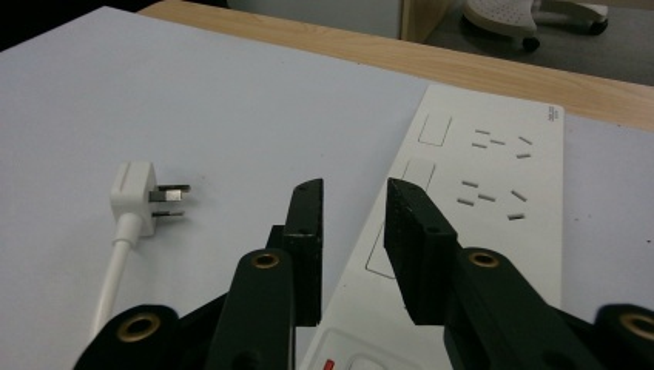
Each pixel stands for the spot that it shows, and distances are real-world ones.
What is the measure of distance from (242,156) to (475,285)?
0.20m

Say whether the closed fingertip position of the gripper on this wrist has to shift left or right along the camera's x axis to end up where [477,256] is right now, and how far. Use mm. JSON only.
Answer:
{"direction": "right", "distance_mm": 24}

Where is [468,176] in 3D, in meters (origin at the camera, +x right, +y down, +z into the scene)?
(0.075, -0.004, 0.176)

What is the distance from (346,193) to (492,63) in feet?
0.77

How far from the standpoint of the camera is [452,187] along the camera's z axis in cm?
17.2

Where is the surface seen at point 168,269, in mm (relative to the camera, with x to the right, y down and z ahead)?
(-86, 46, 182)

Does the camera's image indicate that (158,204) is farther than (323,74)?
No

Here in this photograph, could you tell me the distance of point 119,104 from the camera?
11.80 inches

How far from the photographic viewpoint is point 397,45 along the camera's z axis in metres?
0.37

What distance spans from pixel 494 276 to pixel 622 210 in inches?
6.91

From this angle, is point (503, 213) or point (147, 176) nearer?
point (503, 213)

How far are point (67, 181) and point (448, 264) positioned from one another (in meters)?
0.27

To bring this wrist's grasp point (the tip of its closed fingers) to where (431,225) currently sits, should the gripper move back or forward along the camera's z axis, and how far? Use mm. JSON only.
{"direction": "back", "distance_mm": 37}

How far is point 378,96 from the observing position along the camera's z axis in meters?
0.27

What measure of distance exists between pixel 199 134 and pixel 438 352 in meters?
0.22

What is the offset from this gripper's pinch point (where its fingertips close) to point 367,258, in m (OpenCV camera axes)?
(0.010, 0.026, 0.037)

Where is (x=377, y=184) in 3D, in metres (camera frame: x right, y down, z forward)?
(0.032, 0.000, 0.210)

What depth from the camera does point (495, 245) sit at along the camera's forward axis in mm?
148

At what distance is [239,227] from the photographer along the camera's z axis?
0.20 m

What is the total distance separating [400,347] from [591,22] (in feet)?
6.71

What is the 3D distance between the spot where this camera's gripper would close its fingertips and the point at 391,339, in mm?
56

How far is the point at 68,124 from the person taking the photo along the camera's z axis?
11.24 inches

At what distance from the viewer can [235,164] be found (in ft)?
0.77

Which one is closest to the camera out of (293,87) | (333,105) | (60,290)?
(60,290)

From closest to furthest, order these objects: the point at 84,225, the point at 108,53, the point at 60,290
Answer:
the point at 60,290
the point at 84,225
the point at 108,53

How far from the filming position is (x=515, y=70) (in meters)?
0.32

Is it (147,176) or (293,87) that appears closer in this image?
(147,176)
